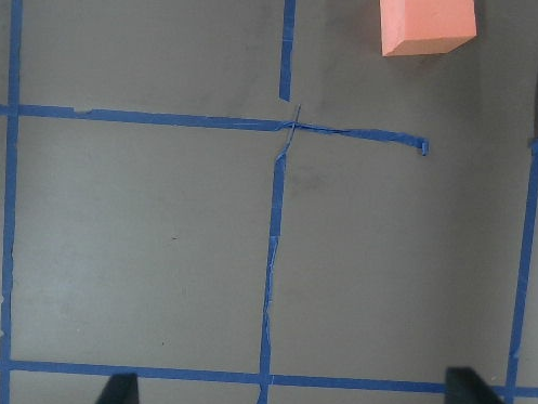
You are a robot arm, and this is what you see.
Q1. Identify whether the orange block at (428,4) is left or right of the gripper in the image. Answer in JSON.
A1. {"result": "right"}

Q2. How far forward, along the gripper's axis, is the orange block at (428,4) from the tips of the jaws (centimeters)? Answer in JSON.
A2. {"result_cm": 25.7}

